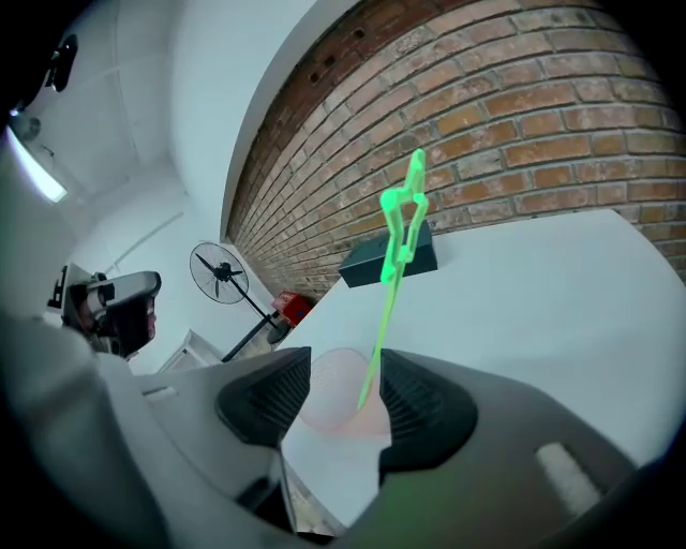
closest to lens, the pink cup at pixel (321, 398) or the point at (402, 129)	The pink cup at pixel (321, 398)
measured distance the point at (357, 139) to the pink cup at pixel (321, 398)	57.9 centimetres
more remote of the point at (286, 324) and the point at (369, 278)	The point at (286, 324)
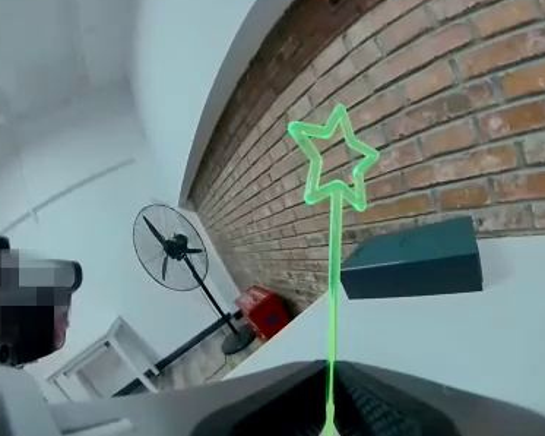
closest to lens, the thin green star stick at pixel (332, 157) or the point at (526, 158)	The point at (526, 158)
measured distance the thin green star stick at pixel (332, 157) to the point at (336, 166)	2.8 centimetres
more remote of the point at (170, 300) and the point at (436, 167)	The point at (170, 300)
